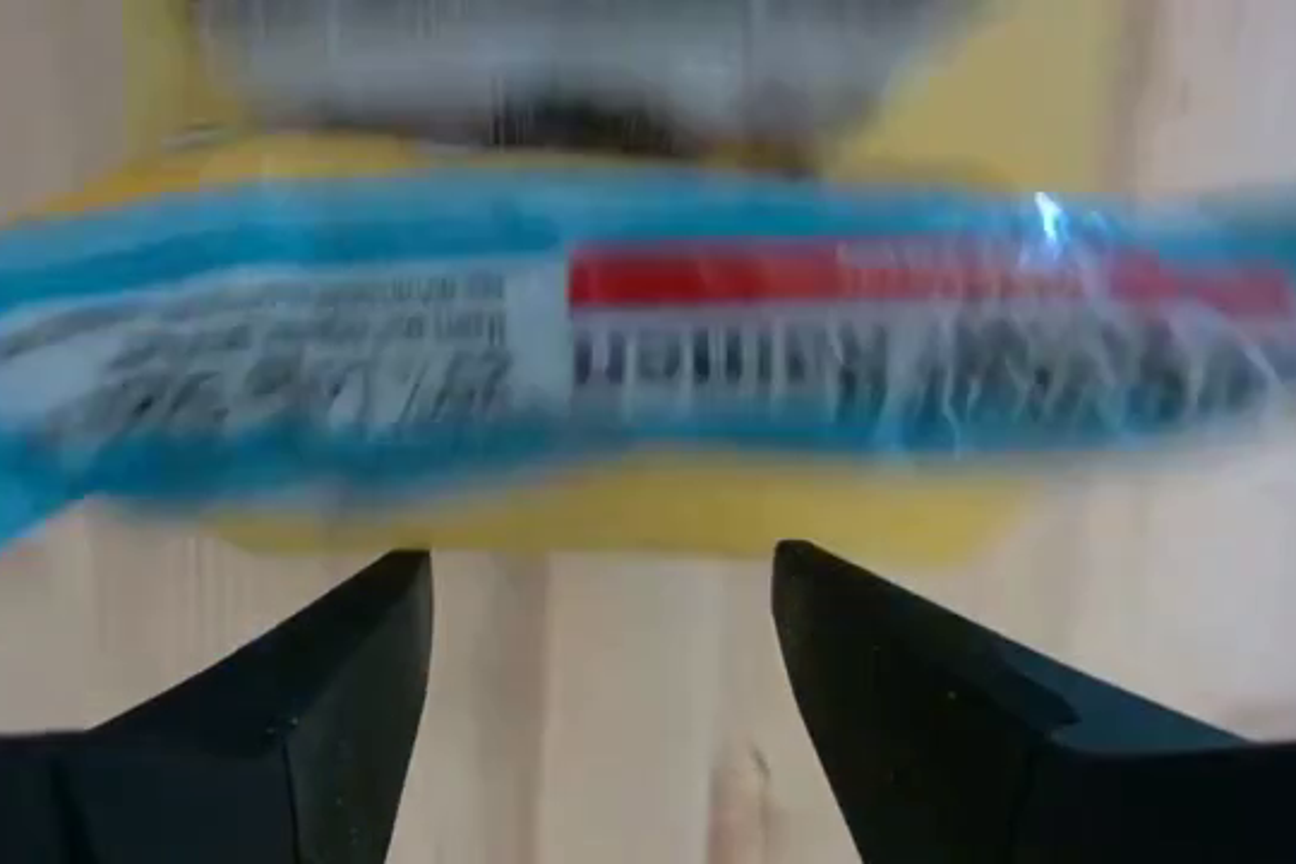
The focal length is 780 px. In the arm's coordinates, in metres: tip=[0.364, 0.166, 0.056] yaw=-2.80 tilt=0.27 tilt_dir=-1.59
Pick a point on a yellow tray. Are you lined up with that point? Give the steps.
Yellow tray: at (570, 510)
Where the gripper would land: (559, 493)
Error right in the picture ~ 0.003 m
Error up in the picture ~ -0.004 m
Picture right, in the arm's axes = (cos(yaw), sin(yaw)) = (cos(-2.80), sin(-2.80)) = (-0.942, -0.335)
Picture up, in the arm's axes = (-sin(yaw), cos(yaw)) = (0.335, -0.942)
Move = error right * picture right + error up * picture up = 0.003 * (-0.942, -0.335) + (-0.004) * (0.335, -0.942) = (-0.004, 0.003) m
New position = tip + move = (0.364, 0.166) + (-0.004, 0.003) = (0.360, 0.169) m
Distance to move = sqrt((-0.004)**2 + 0.003**2) = 0.005 m
Lined up (within 0.02 m)? 0.005 < 0.02, so yes
